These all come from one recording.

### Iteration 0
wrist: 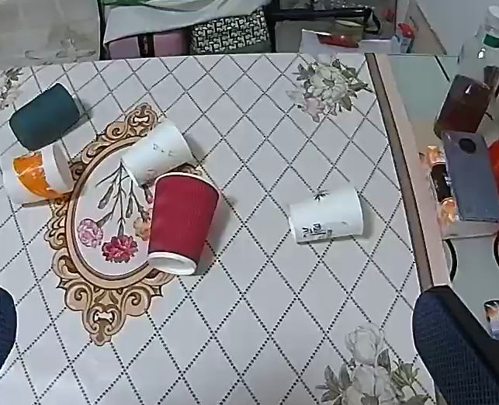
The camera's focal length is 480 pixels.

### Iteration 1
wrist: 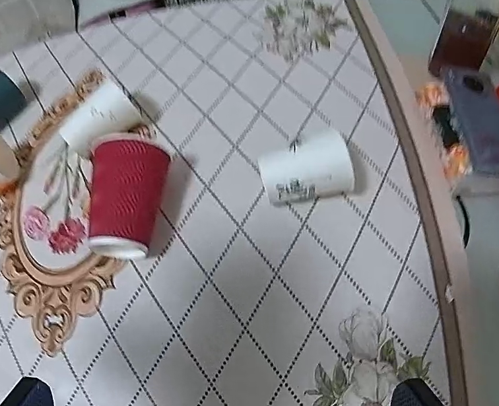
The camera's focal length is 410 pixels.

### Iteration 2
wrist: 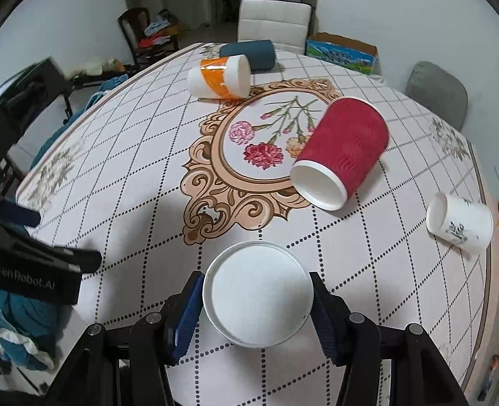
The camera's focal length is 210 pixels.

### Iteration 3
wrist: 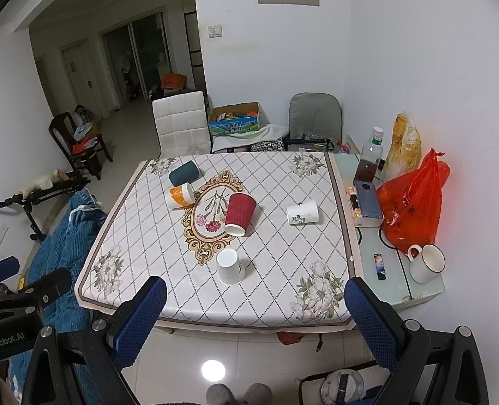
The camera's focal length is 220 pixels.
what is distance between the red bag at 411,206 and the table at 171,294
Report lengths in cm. I'd say 72.5 cm.
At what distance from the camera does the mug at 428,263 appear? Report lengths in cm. Its depth is about 44.4 cm.
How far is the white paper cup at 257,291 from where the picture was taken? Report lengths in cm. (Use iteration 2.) The depth is 9.6 cm.
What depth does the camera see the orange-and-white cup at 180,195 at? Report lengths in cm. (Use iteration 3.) It's roughly 70.7 cm from the lens.
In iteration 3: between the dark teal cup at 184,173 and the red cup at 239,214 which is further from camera The dark teal cup, by depth.
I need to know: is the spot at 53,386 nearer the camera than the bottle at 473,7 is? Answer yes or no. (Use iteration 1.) Yes.
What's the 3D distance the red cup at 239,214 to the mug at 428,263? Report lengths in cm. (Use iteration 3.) About 58.0 cm.
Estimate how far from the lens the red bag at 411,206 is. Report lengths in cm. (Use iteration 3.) Looks like 50.2 cm.
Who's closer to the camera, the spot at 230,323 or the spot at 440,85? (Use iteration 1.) The spot at 230,323, I think.
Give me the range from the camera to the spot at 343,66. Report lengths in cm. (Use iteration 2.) The camera is 82.3 cm from the spot at 343,66.
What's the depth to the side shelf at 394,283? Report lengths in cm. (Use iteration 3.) About 49.5 cm.
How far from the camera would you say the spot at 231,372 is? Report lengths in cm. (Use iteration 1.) It's about 36.6 cm away.
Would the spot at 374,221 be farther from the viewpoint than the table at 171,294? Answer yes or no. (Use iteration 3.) Yes.
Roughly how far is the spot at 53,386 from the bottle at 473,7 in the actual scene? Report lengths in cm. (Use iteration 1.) approx 68.0 cm
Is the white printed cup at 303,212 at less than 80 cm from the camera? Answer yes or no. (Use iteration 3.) Yes.
